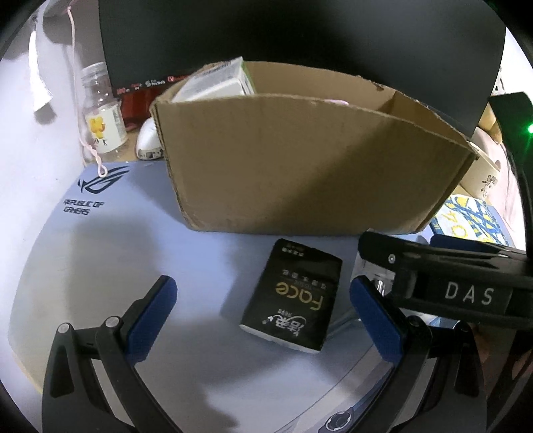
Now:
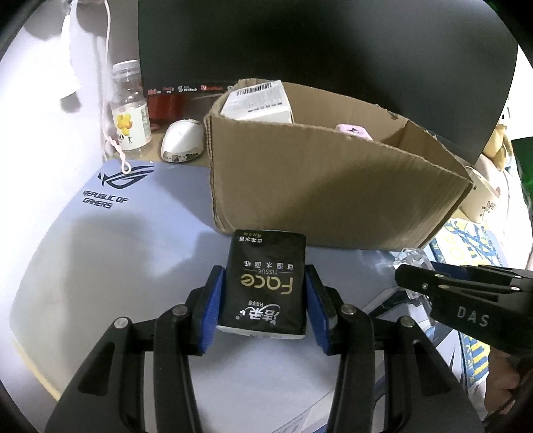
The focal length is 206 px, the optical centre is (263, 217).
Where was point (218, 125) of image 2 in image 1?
[163, 111]
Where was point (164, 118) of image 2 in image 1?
[141, 115]
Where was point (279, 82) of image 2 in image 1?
[239, 59]
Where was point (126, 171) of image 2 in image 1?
[102, 174]
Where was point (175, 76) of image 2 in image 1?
[143, 71]
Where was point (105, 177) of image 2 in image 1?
[84, 183]
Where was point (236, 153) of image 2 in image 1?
[187, 140]
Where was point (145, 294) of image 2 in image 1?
[121, 301]
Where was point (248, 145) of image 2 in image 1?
[197, 128]
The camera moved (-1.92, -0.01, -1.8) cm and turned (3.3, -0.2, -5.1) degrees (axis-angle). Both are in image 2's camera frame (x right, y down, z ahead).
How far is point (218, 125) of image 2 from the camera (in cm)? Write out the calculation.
Same point in image 1: (163, 111)
Lens distortion: too large to triangulate
Estimated depth ~ 10.4 cm
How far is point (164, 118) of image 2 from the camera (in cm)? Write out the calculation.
Same point in image 1: (141, 115)
Lens distortion: too large to triangulate
Estimated depth ~ 33.3 cm
